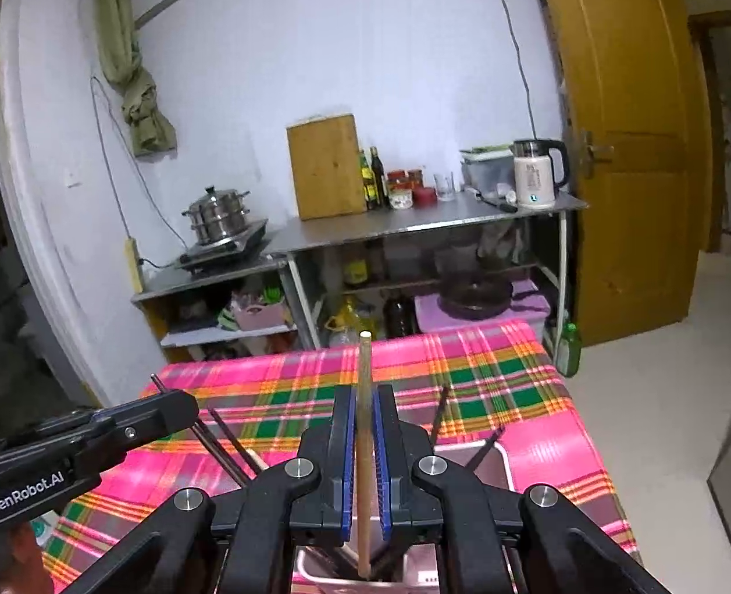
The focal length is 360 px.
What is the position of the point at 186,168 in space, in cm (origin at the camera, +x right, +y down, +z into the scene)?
(-89.3, -65.2, 155.5)

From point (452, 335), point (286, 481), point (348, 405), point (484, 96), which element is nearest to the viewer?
point (286, 481)

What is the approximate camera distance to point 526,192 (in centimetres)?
112.0

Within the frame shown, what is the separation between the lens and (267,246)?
1360 mm

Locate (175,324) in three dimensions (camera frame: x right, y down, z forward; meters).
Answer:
(-0.882, 0.125, 1.500)

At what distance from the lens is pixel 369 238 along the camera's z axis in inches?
47.41

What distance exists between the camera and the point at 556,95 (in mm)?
1315

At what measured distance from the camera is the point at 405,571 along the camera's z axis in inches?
7.87

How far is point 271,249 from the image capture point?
128.8cm

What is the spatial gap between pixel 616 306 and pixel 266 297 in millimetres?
1537

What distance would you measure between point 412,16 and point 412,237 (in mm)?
1037

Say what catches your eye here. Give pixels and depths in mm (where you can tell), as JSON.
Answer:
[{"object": "black chopsticks", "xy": [441, 410]}, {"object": "wooden chopstick", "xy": [364, 440], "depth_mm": 111}]

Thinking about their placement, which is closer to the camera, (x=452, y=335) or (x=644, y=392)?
(x=452, y=335)

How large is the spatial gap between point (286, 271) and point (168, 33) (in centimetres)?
142.1

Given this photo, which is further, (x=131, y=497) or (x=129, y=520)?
(x=131, y=497)

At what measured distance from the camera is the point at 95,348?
1.10 metres

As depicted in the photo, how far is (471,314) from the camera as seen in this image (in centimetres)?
131.9

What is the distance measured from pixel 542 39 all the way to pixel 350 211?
1.26 meters
